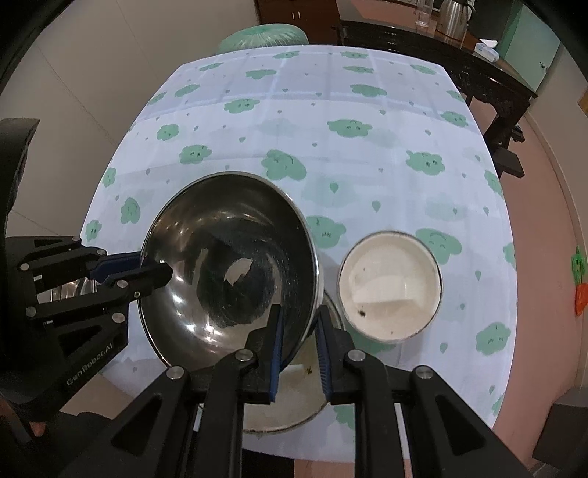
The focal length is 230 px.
Give me the depth of point <455, 273>. Give it in cm. -> 22.8 cm.
Give me the depth of point <429, 224>. Give it in cm. -> 24.8 cm.
Give me the depth of point <247, 146>. Give it in cm. -> 30.8 cm.
Give me the depth of point <211, 249>. Give it in cm. -> 15.4 cm.
Give me the depth of point <332, 427>. Give it in cm. -> 19.3 cm.
